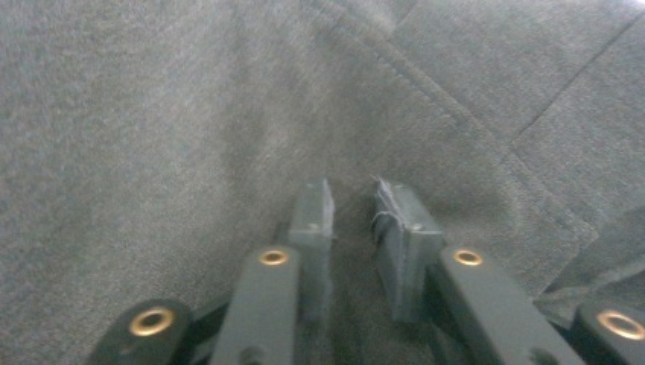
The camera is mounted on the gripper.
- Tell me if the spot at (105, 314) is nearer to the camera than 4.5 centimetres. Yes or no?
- No
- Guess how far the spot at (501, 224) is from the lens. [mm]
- 104 millimetres, roughly.
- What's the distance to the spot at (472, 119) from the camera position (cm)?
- Estimated at 11.3 centimetres.
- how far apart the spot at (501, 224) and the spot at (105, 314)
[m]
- I'd say 0.122 metres.
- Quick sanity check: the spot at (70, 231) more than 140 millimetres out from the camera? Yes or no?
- No
